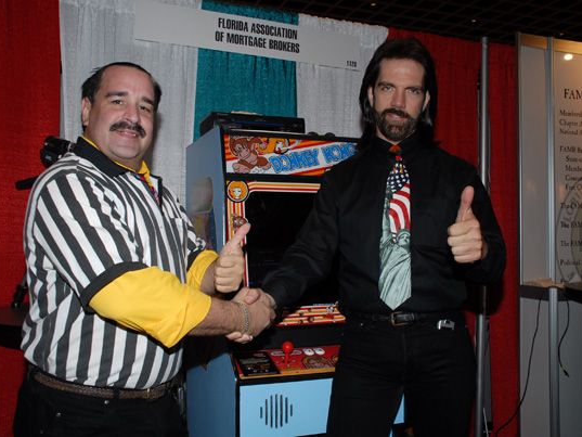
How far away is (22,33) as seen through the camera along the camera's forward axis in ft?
9.26

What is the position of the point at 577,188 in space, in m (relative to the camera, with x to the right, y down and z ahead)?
(1.96, -0.21, 3.33)

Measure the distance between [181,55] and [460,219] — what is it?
7.63 feet

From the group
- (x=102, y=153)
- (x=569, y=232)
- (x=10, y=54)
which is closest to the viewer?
(x=102, y=153)

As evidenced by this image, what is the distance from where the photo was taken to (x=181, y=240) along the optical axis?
2028mm

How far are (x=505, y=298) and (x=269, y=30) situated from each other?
2.71 m

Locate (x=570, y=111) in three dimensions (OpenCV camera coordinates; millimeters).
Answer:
(1918, -736, 3327)

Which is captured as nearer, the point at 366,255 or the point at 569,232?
the point at 366,255

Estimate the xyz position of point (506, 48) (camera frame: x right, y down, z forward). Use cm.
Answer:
(175, -138, 395)

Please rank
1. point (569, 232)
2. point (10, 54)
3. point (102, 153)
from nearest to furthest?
point (102, 153) < point (10, 54) < point (569, 232)

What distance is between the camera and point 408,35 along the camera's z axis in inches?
145

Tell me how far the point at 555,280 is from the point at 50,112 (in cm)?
338

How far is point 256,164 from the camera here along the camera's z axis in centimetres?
235

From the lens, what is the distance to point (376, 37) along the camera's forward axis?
12.1 feet

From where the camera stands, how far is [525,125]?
331cm

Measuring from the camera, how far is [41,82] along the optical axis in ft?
9.35

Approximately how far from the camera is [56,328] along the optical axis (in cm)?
154

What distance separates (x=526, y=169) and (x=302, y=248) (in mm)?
2038

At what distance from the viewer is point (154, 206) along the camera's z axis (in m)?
1.82

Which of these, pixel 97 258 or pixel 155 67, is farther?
pixel 155 67

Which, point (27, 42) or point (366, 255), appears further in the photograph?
point (27, 42)

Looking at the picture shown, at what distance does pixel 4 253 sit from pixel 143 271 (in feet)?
5.82

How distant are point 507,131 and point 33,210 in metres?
3.59
